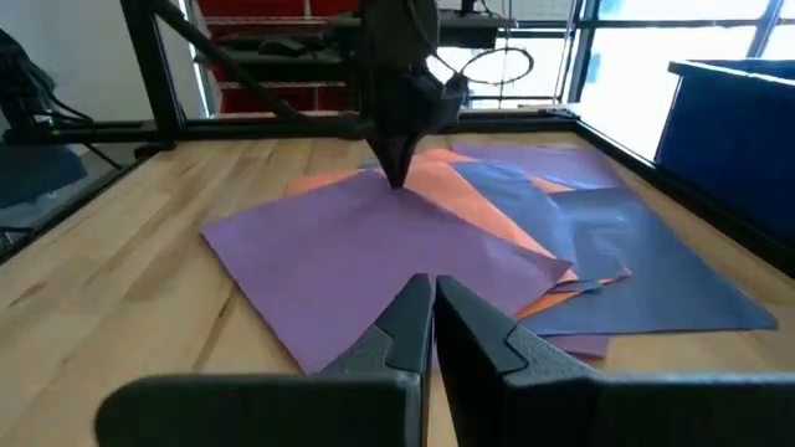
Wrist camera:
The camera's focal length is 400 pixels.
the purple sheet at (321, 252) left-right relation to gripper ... left
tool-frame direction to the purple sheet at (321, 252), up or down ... down
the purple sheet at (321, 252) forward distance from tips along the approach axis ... 264mm
